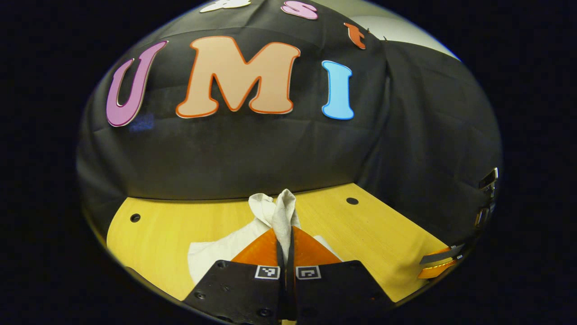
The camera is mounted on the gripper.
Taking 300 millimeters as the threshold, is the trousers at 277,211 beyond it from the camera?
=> No.
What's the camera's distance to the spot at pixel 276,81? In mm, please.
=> 370 millimeters.
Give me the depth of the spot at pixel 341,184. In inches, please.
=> 26.9 inches.
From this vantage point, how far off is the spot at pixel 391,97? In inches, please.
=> 23.1 inches.
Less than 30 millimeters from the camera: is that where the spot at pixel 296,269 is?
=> No.
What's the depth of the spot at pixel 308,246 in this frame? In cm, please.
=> 9.8 centimeters.
